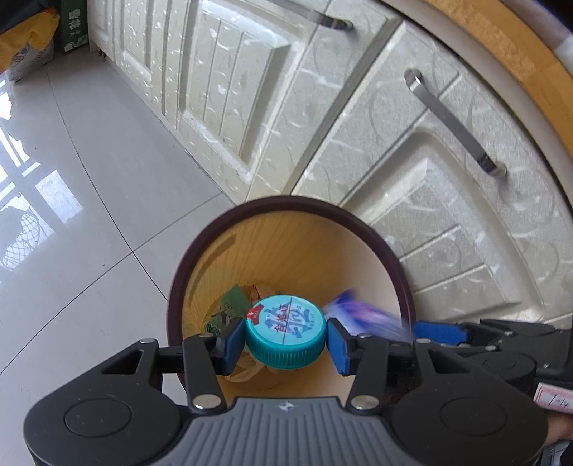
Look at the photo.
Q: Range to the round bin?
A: about 33.9 cm
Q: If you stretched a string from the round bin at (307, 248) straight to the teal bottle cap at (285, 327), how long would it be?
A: about 21.0 cm
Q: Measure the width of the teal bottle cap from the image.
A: about 4.1 cm
